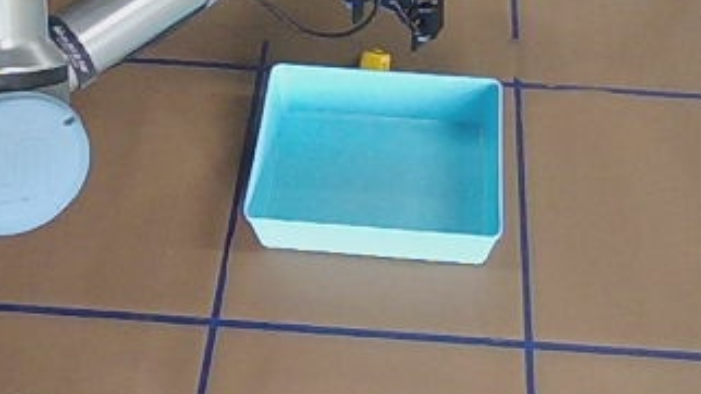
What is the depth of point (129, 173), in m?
1.149
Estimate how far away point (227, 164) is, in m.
1.156
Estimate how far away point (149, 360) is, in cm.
99.8
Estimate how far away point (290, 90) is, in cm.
117.4
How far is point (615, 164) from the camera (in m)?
1.158
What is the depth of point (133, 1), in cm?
81.2
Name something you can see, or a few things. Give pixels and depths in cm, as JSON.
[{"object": "turquoise plastic bin", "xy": [388, 164], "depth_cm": 115.3}]
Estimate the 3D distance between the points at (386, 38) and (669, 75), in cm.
44.6
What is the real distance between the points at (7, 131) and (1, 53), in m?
0.060
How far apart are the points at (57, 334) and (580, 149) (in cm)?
75.4
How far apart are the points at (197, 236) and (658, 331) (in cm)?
61.3
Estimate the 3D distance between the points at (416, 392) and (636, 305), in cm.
30.7
